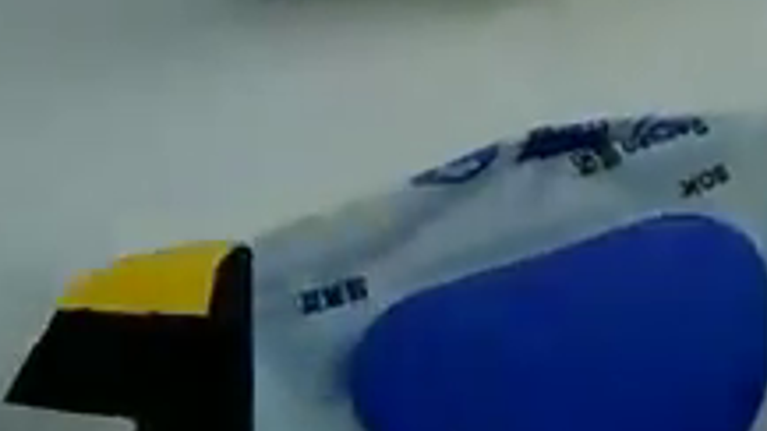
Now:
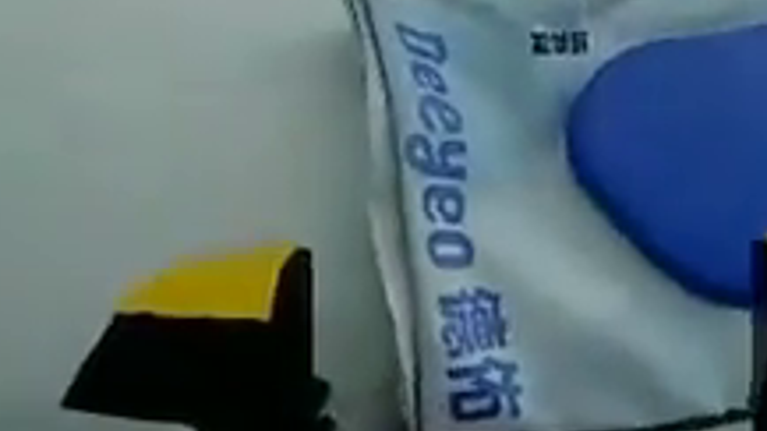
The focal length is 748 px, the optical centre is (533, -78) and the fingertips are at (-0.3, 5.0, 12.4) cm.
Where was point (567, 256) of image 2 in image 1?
out of view
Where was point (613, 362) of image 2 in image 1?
out of view
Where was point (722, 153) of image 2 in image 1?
[514, 396]
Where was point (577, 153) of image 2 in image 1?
[362, 403]
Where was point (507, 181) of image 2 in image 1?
out of view
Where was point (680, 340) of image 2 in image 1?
out of view
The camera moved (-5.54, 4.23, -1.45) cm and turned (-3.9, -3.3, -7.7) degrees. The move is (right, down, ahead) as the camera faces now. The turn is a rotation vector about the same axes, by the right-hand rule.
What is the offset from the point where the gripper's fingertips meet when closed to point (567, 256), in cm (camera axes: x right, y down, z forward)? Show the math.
Match in image 1: out of view, so can't triangulate
Depth by eye ~ 14.9 cm
Right of the camera ~ 0.7 cm
Down from the camera ~ 7.2 cm
From the fingertips = (right, down, depth) - fingertips = (0.7, 7.2, 14.9) - (-0.3, 5.0, 12.4) = (1.0, 2.2, 2.5) cm
Between the fingers? no
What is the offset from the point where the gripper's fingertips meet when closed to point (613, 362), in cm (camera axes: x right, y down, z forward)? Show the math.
Match in image 1: out of view, so can't triangulate
Depth by eye ~ 13.7 cm
Right of the camera ~ 1.7 cm
Down from the camera ~ 9.2 cm
From the fingertips = (right, down, depth) - fingertips = (1.7, 9.2, 13.7) - (-0.3, 5.0, 12.4) = (2.0, 4.2, 1.3) cm
Between the fingers? no
